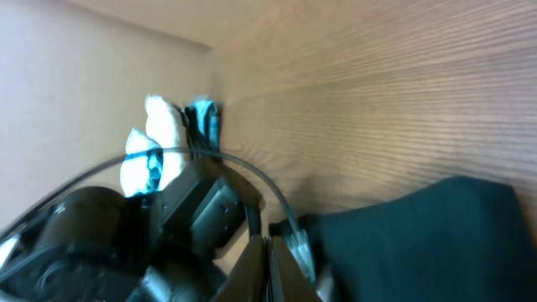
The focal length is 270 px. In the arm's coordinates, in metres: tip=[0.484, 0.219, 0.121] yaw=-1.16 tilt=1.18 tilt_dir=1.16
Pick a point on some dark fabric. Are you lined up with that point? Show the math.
Dark fabric: pixel (431, 247)
Going straight down, the gripper lands at: (445, 246)
Gap right in the picture: about -0.008 m
Gap up in the picture: about 0.000 m
Picture right, in the arm's axes = (cos(yaw), sin(yaw)) = (cos(-1.16), sin(-1.16)) = (0.399, -0.917)
Picture up, in the arm's axes = (-sin(yaw), cos(yaw)) = (0.917, 0.399)
Move = gap right * picture right + gap up * picture up = -0.008 * (0.399, -0.917) + 0.000 * (0.917, 0.399) = (-0.003, 0.007) m
Goal = tip + move = (0.484, 0.219) + (-0.003, 0.007) = (0.481, 0.226) m
Distance to move = sqrt((-0.003)^2 + 0.007^2) = 0.008 m
Lined up (within 0.02 m)? 0.008 < 0.02, so yes
